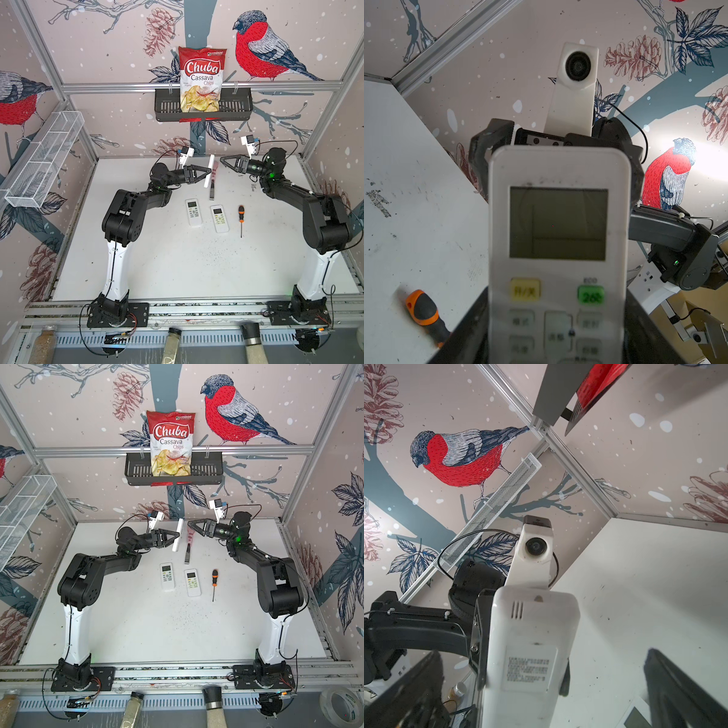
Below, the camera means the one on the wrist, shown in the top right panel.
The arm brings its fingertips to the orange-and-black screwdriver handle seen at x=424, y=312 by translating the gripper 16.6 centimetres to the left, 17.5 centimetres down and 10.3 centimetres forward.
